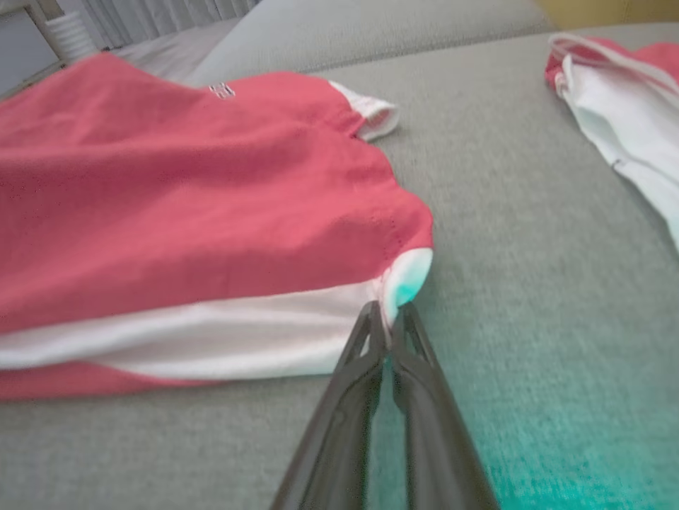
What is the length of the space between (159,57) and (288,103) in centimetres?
302.7

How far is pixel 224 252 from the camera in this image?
0.11 metres

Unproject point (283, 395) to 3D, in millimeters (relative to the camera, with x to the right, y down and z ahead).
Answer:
(-16, 39, 98)

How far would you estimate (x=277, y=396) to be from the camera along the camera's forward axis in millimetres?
98

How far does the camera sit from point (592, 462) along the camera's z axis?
68 millimetres

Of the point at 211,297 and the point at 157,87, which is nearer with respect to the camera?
the point at 211,297

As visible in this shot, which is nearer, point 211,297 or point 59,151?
point 211,297

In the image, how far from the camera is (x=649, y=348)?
8.0cm

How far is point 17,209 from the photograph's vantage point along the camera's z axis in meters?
0.14

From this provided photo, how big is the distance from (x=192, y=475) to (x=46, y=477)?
1.81 inches

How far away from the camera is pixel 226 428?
0.10 meters

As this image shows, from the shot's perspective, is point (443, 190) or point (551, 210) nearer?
point (551, 210)

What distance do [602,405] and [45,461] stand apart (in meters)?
0.15

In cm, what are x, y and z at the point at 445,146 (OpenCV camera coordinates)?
(5.0, -5.1, 16.3)

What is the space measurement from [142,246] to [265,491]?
8.6 cm

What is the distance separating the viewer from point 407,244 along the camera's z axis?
106 mm

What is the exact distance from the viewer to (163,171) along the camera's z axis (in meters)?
0.14

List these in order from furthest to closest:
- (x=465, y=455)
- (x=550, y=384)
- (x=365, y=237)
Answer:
(x=365, y=237), (x=550, y=384), (x=465, y=455)

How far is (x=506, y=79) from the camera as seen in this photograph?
0.21m

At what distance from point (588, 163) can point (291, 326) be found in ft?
0.44

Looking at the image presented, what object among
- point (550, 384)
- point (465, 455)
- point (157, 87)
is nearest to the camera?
point (465, 455)

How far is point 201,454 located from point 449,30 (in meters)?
0.52

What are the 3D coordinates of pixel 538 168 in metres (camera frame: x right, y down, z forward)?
(0.082, -0.036, 0.138)
